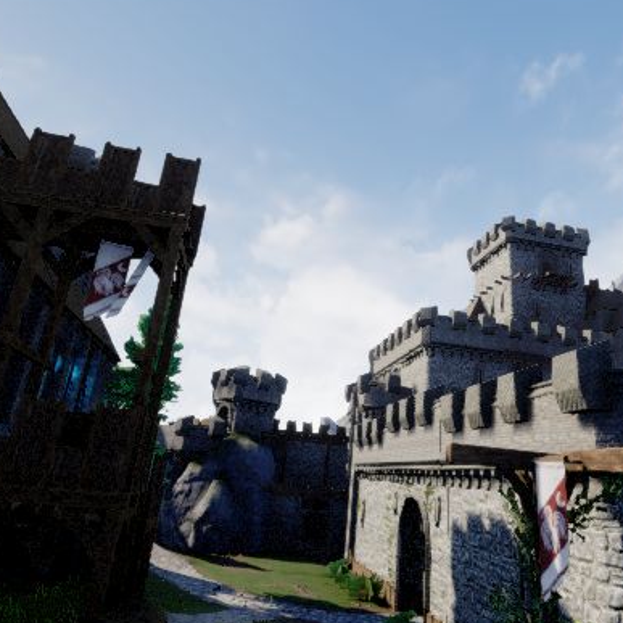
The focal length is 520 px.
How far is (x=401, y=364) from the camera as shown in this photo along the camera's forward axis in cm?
5802

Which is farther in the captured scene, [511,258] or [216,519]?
[511,258]

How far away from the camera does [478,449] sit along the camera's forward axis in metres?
9.41

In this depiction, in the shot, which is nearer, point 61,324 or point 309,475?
point 61,324

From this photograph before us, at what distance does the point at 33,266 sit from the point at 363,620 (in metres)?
25.1

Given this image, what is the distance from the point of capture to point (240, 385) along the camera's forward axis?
5718cm

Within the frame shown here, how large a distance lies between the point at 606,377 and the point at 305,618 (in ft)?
68.8

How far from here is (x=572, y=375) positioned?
52.0 feet

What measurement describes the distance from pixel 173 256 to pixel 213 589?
83.4 feet

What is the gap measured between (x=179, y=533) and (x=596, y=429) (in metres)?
41.2

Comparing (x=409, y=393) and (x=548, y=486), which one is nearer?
(x=548, y=486)

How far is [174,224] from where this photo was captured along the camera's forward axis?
53.0 feet

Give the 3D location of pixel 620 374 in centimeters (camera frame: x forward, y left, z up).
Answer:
(1553, -956, -192)

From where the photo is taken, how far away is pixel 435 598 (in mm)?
26547

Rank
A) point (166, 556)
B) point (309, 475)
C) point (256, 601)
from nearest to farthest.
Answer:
point (256, 601) → point (166, 556) → point (309, 475)

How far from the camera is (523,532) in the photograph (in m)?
9.38

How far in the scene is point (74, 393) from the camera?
30.4m

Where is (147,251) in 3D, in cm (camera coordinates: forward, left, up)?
(1821, 569, 211)

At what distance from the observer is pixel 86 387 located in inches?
1316

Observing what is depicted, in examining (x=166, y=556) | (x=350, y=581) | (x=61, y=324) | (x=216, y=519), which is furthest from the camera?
(x=216, y=519)

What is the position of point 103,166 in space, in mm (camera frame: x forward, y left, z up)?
(16307, 6477, 4571)

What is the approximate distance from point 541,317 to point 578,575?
4754 centimetres

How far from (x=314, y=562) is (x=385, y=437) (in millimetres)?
15464
